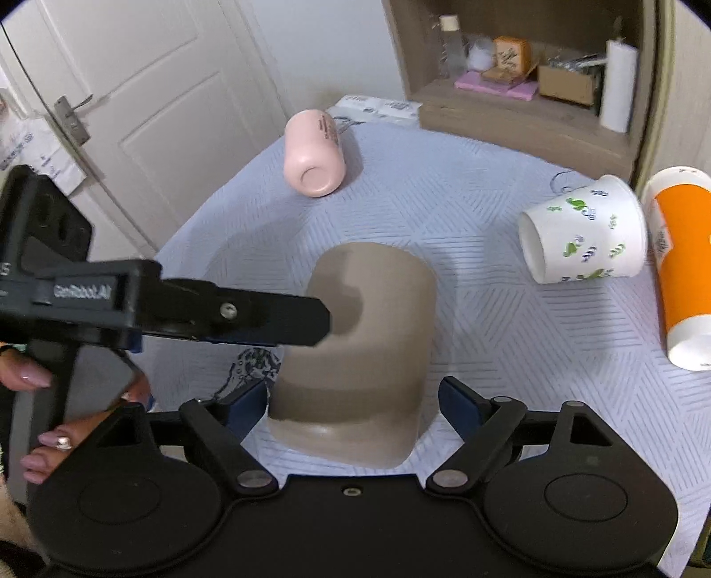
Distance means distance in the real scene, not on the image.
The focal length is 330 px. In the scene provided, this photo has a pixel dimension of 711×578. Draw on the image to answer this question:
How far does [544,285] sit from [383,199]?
164 mm

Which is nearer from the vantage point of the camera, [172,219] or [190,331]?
[190,331]

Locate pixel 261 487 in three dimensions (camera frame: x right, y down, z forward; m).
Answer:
(-0.016, 0.034, 0.054)

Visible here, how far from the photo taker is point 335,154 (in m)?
0.285

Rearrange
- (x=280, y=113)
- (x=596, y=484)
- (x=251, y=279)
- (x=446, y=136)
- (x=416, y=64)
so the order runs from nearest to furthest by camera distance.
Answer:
(x=596, y=484) → (x=251, y=279) → (x=446, y=136) → (x=416, y=64) → (x=280, y=113)

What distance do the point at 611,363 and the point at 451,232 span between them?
16.0 centimetres

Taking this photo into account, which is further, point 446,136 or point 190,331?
point 446,136

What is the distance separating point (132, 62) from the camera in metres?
0.710

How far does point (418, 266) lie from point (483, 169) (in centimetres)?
21.5

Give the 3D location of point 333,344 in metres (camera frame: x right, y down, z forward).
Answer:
(-0.006, 0.014, 0.128)

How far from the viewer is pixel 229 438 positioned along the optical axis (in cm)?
7.1

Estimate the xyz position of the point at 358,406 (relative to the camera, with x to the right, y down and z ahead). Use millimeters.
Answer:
(3, 34, 109)

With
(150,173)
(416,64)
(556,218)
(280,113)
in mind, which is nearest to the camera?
(556,218)

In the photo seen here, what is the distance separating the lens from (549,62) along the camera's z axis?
1.478 ft

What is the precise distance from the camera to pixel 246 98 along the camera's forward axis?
1.140 m

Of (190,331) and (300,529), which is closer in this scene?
(300,529)

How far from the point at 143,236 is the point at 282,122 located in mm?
798

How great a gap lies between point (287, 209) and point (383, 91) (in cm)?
97.3

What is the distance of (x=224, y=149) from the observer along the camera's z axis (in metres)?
1.189

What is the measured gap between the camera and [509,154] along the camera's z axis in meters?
0.289

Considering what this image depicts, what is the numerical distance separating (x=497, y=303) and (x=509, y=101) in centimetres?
55.1

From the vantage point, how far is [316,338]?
0.387 feet

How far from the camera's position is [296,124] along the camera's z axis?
1.026 ft
